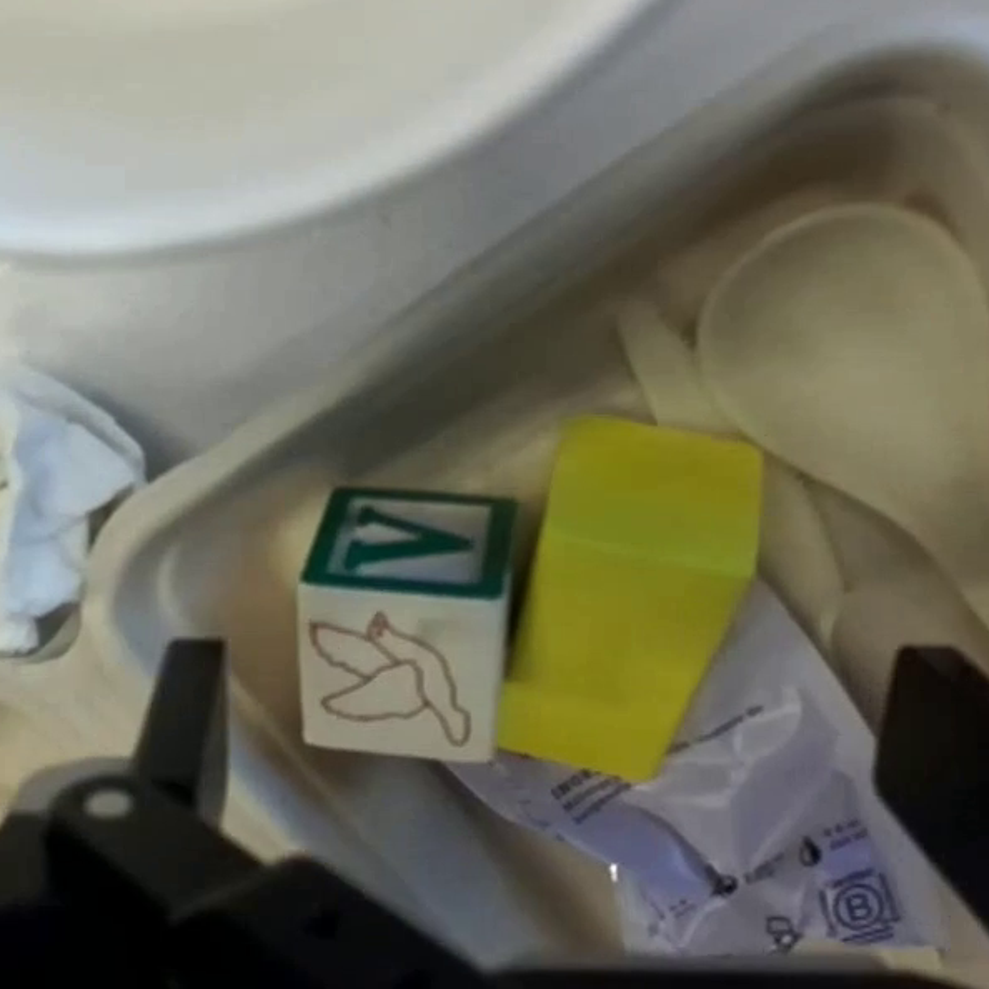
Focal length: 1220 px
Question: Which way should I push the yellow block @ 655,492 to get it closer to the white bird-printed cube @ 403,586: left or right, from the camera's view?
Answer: left

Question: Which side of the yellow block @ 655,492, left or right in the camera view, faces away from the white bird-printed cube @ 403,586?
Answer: right

